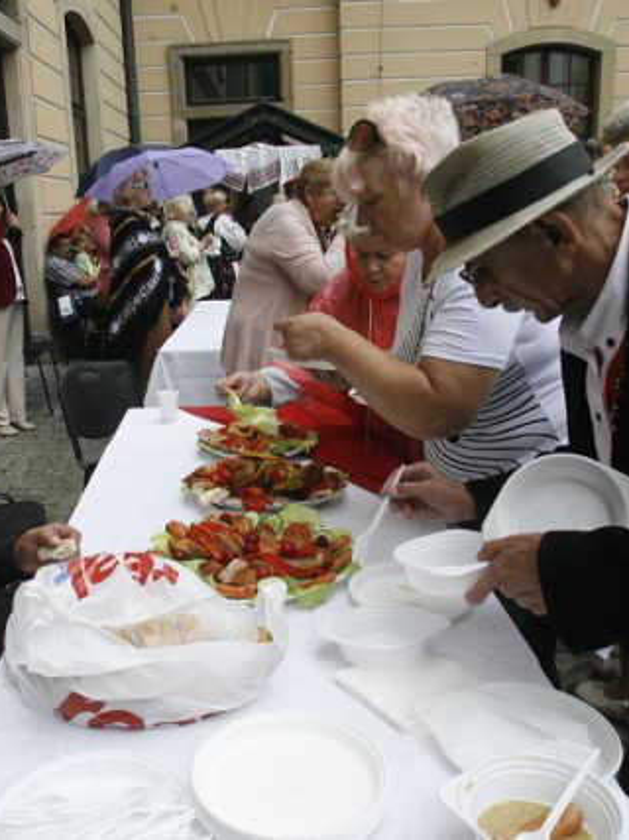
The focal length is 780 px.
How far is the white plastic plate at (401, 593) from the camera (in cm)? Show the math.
Opposite edges: (347, 587), (472, 608)
True size ~ 28.5 cm
Size in the image = sqrt((472 - 347)**2 + (608 - 587)**2) = 127 px
Distance = focal length * true size / size in the image = 780 * 28.5 / 127 = 175.0 cm
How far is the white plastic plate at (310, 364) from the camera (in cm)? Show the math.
Opposite edges: (266, 354), (333, 364)
True size ~ 20.0 cm
Size in the image = sqrt((333 - 266)**2 + (364 - 354)**2) = 68 px
Distance = focal length * true size / size in the image = 780 * 20.0 / 68 = 229.4 cm
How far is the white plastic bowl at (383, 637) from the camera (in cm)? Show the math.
Opposite edges: (317, 628), (448, 628)
True size ~ 26.2 cm
Size in the image = 448 - 317 = 131 px
Distance = focal length * true size / size in the image = 780 * 26.2 / 131 = 156.0 cm
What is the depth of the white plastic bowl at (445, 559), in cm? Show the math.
Opposite edges: (397, 563), (484, 563)
True size ~ 20.0 cm
Size in the image = 484 - 397 = 87 px
Distance = focal length * true size / size in the image = 780 * 20.0 / 87 = 179.3 cm
